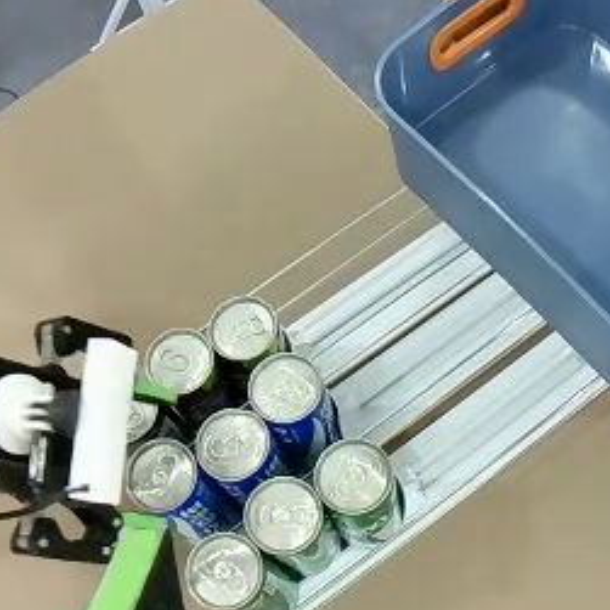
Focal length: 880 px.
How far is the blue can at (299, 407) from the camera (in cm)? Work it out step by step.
Actual size: about 4.7 cm
Edges: (268, 427), (326, 391)
Size in pixels = sqrt((326 - 268)^2 + (427 - 391)^2) = 68 px
Depth = focal length * actual size / size in pixels = 880 * 4.7 / 68 = 60.8 cm
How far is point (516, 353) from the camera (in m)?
0.741
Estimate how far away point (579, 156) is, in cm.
58.6
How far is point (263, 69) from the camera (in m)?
0.901
